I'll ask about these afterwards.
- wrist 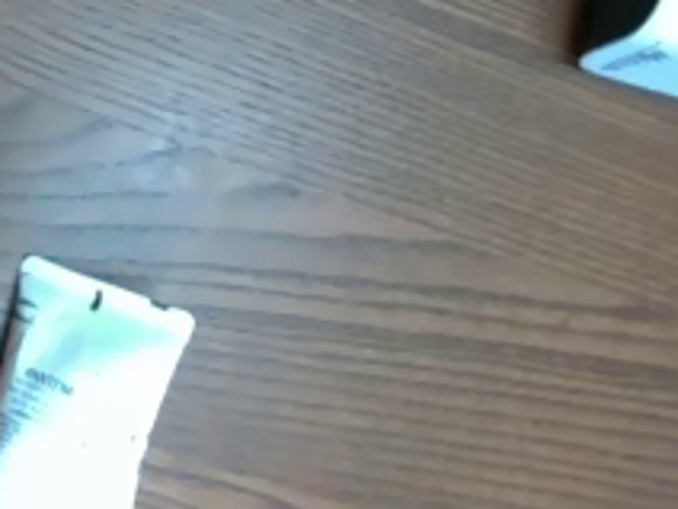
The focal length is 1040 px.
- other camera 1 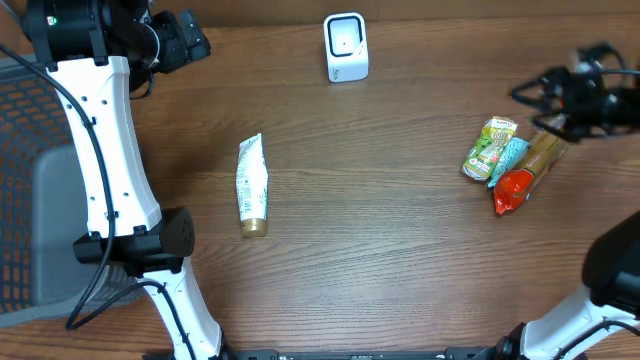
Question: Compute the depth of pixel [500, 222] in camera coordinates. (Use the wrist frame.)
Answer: 47.1 cm

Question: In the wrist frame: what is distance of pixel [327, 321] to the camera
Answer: 44.2 cm

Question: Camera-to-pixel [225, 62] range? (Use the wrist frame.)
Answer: 41.3 cm

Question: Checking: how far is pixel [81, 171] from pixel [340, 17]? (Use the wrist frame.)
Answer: 12.6 cm

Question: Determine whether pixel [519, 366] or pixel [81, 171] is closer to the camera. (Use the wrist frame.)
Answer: Pixel [81, 171]

